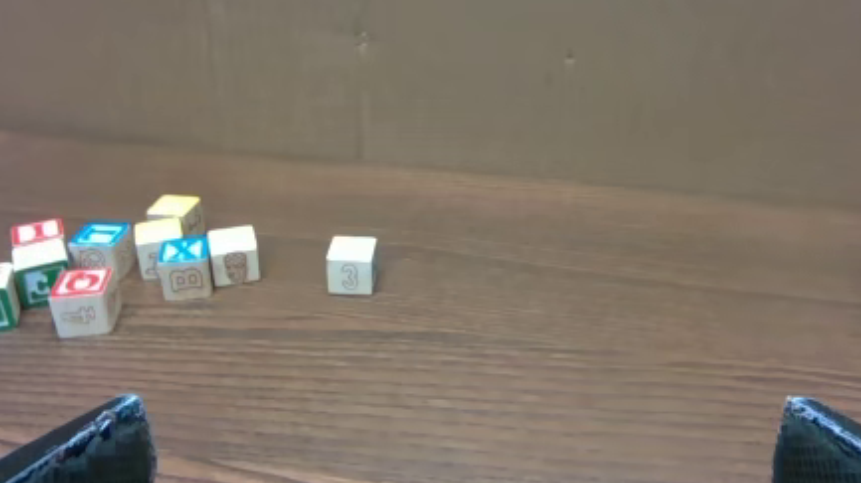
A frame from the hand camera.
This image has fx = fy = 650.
Q: Distance from the end of the fingers to the pale whitish block at pixel (352,249), please.
A: Distance is 35.0cm.
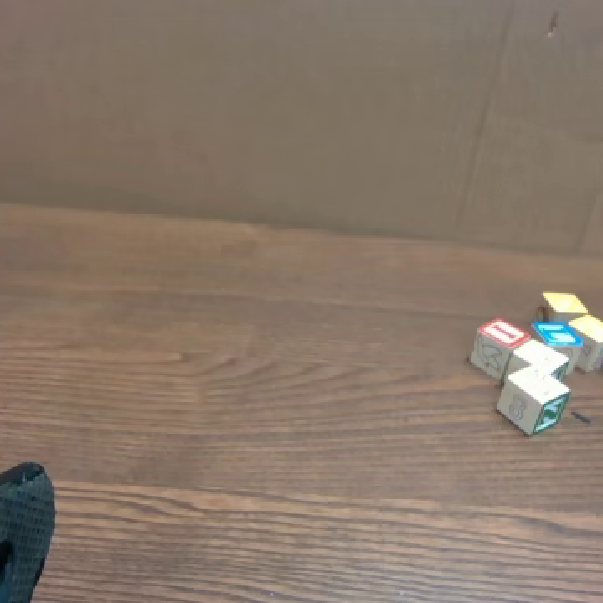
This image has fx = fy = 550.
Q: Distance from the end of the fingers to the pale whitish block at pixel (535,396), please.
A: Distance is 28.7cm.
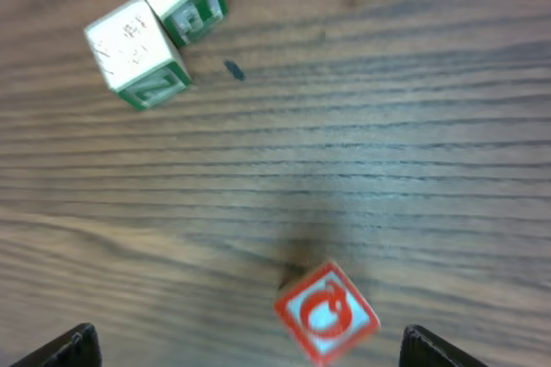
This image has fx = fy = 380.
Q: Distance from the end of the fingers to the pale whitish block at pixel (138,58), please.
A: Distance is 12.5cm.
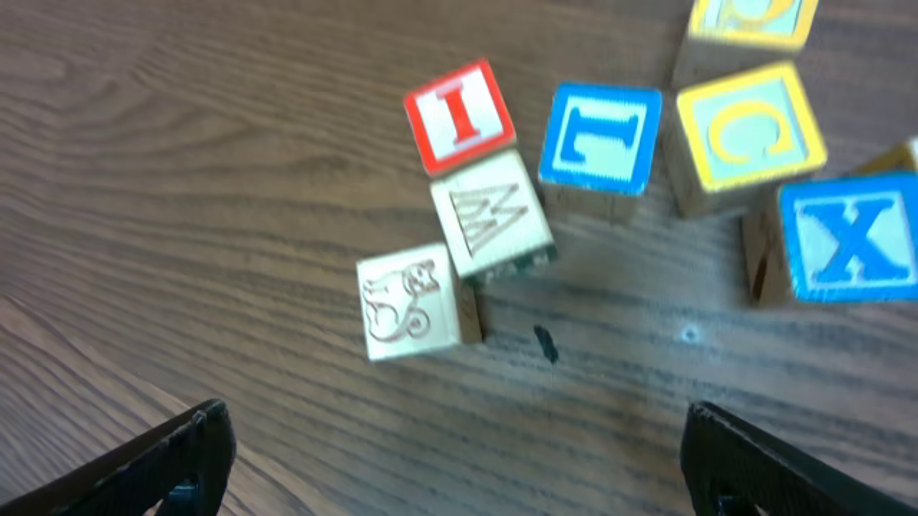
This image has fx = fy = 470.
Q: Distance from the end of the fingers to the pale whitish block at pixel (419,310), please.
A: Distance is 4.8cm.
